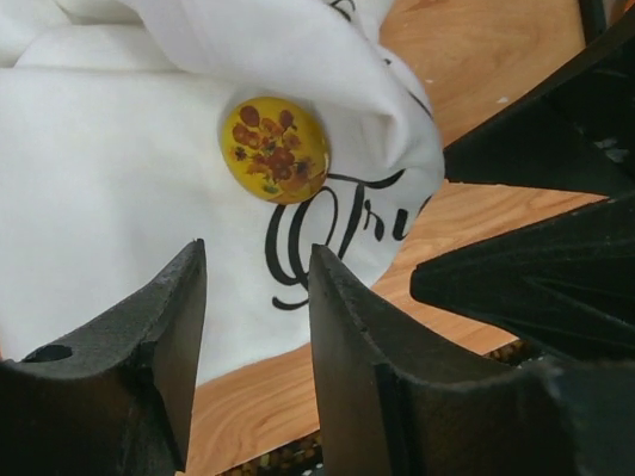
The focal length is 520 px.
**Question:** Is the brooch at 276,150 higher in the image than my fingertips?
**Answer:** yes

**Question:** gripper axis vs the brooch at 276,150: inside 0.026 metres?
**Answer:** yes

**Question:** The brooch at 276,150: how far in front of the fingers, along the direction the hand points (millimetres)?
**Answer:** ~53 millimetres

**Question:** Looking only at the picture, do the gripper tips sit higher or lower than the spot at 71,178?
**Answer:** lower

